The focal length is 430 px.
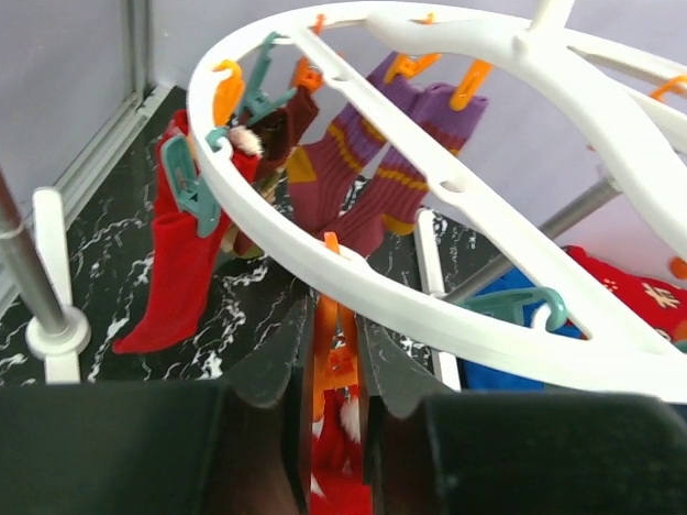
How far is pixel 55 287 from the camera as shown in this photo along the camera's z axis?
488mm

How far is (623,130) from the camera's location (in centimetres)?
17.9

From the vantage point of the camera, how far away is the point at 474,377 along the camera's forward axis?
2.140 feet

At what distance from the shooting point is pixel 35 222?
0.516 metres

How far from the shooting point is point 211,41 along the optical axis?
24.76 inches

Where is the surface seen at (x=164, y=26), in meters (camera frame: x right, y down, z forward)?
(-0.264, -0.339, 0.628)

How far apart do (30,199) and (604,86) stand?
61.1 centimetres

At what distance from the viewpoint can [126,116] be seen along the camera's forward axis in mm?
659

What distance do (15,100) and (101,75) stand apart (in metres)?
0.164

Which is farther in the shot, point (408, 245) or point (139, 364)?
point (408, 245)

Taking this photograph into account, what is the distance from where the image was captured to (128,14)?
0.582m

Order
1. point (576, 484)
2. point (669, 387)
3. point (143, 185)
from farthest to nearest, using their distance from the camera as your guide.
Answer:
1. point (143, 185)
2. point (669, 387)
3. point (576, 484)

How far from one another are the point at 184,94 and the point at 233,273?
1.090 feet

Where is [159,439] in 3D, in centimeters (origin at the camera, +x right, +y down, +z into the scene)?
(-1.3, 1.3, 3.1)

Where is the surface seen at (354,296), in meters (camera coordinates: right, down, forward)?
(0.003, 0.011, 0.124)

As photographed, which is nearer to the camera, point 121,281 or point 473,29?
point 473,29

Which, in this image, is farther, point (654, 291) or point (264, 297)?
point (654, 291)

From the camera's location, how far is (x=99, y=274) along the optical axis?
20.99 inches

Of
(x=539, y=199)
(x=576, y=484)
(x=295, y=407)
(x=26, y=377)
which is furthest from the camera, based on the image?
(x=539, y=199)

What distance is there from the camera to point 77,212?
1.827 feet

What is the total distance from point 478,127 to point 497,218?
528mm

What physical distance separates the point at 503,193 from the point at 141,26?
2.026 ft

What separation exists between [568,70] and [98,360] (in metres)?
0.528
